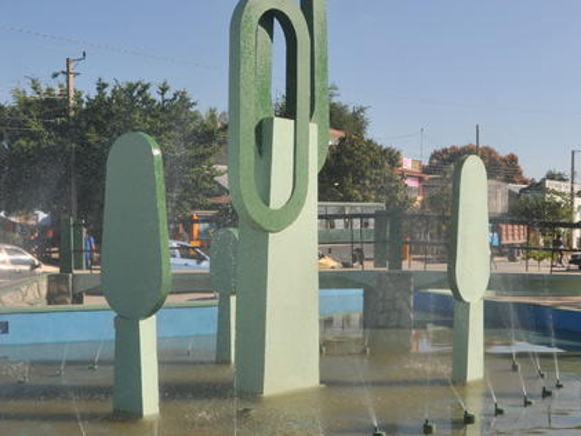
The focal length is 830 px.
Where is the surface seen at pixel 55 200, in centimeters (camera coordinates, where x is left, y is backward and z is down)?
(999, -3512, -73)

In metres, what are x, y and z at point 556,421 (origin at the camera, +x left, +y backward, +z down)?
(-2.56, -8.05, 1.96)

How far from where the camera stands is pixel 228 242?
444 inches

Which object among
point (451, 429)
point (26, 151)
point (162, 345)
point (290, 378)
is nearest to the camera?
point (451, 429)

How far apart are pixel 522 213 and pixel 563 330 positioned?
46873 millimetres

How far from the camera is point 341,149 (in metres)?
48.6

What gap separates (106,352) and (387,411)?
17.3 feet

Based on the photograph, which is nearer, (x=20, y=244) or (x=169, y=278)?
(x=169, y=278)

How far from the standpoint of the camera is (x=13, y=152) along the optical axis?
35.4m

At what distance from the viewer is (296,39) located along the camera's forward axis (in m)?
9.63

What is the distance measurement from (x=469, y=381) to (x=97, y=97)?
27.5 metres

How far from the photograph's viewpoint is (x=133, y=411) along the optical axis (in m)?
7.97

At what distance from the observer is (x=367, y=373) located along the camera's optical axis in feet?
34.8

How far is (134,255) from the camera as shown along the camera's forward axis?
803cm

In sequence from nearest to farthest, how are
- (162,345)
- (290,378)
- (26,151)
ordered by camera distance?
(290,378) < (162,345) < (26,151)

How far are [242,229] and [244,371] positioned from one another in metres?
1.56

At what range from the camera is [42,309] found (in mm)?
12894

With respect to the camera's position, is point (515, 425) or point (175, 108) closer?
point (515, 425)

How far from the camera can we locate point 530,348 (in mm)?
13247

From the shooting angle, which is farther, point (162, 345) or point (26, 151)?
point (26, 151)

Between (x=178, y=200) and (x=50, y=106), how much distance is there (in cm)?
795

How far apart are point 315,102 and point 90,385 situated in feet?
13.9

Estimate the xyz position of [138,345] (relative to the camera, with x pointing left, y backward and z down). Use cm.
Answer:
(146, -792, 123)
